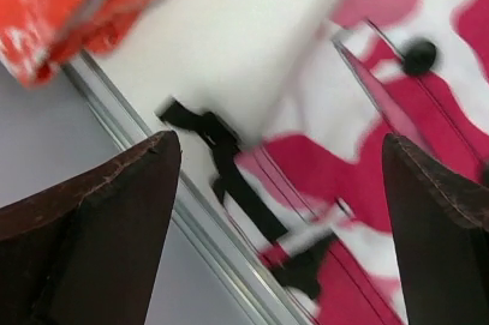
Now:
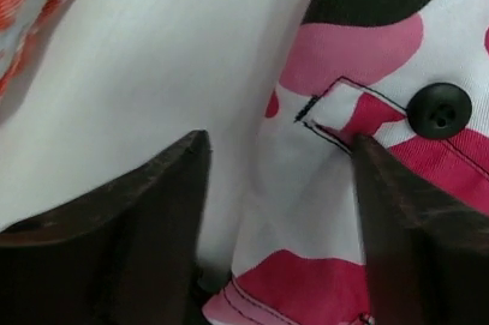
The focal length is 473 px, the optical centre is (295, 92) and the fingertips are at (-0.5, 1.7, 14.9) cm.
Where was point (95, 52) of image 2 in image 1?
out of view
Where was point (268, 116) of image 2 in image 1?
[315, 38]
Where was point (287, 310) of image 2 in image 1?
[289, 174]
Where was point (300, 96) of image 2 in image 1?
[337, 25]
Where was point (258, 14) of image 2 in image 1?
out of view
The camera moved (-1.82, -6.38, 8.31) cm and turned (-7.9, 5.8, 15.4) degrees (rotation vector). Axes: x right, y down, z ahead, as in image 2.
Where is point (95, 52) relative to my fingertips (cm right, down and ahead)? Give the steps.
Match in image 1: out of view, so can't triangulate
Estimated depth: about 14.9 cm
Right of the camera = (x - centre x) * depth / focal length = (95 - 295) * 14.9 / 473 = -6.3 cm
Down from the camera = (y - centre y) * depth / focal length = (52 - 92) * 14.9 / 473 = -1.3 cm
Offset = (right, down, depth) - fingertips = (-6.3, -1.3, 14.9) - (-0.5, 1.7, 14.9) = (-5.8, -3.0, 0.0) cm
Is that point where the fingertips would close? no
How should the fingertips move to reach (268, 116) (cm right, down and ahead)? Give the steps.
Match in image 1: (315, 38)
Lens distortion: small
Without the rotation = (315, 38) rotated by (7.9, -5.8, -15.4) degrees = (243, -26)
Shift in y = -26 - 116 = -142 px
Pixels from centre = -26 - 92 = -118 px
Depth = (focal length * move down - pixels from centre * move ahead) / shift = (473 * (-6.38) - (-118) * 8.31) / (-142) = (-3017.74 - (-980.58)) / (-142) = -2037.16 / (-142) = 14.3 cm
Right of the camera = (x - centre x) * depth / focal length = (268 - 295) * 14.3 / 473 = -0.8 cm
Down from the camera = (y - centre y) * depth / focal length = (116 - 92) * 14.3 / 473 = 0.7 cm
Offset = (right, down, depth) - fingertips = (-0.8, 0.7, 14.3) - (-0.5, 1.7, 14.9) = (-0.3, -1.0, -0.6) cm
Is that point where the fingertips would close? maybe
